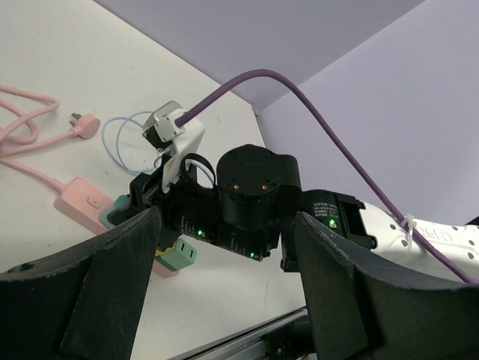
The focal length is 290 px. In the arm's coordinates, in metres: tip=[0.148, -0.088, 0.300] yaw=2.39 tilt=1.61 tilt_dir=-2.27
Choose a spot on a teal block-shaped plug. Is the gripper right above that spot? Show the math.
Teal block-shaped plug: pixel (182, 256)
Going straight down, the gripper lands at: (1, 326)
Error right in the image: about 0.150 m
Error up in the image: about 0.117 m
Image right, in the arm's axes = (cos(yaw), sin(yaw)) = (cos(2.39), sin(2.39)) = (-0.731, 0.683)
Image up, in the arm's axes = (-sin(yaw), cos(yaw)) = (-0.683, -0.731)
Move = error right * image right + error up * image up = 0.150 * (-0.731, 0.683) + 0.117 * (-0.683, -0.731) = (-0.190, 0.017) m
New position = tip + move = (0.148, -0.088) + (-0.190, 0.017) = (-0.042, -0.071) m
Distance to move = sqrt((-0.190)^2 + 0.017^2) = 0.191 m
Lined up (within 0.02 m)? 0.191 >= 0.02, so no
